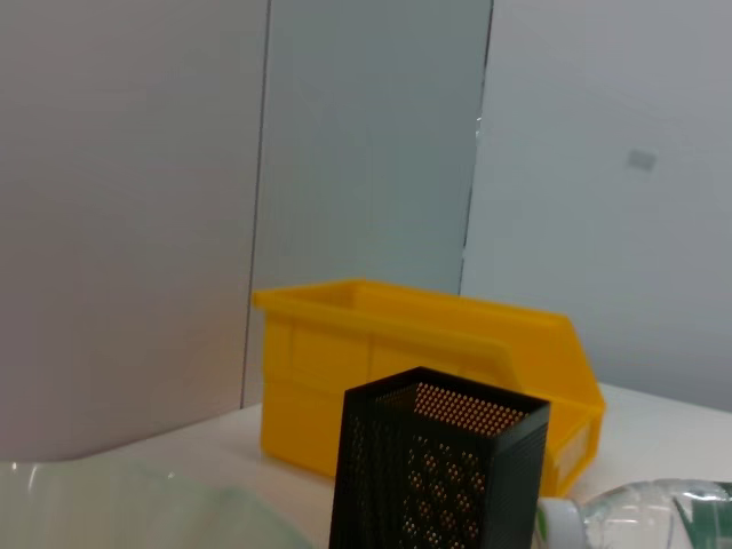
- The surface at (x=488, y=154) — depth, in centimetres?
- about 91 centimetres
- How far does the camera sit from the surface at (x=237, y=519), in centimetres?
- about 32 centimetres
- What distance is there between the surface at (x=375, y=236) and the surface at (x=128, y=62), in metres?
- about 0.34 metres
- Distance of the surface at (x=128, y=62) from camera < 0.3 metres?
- nope
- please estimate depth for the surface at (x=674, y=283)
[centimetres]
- about 84 centimetres
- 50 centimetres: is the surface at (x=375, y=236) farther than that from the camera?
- yep
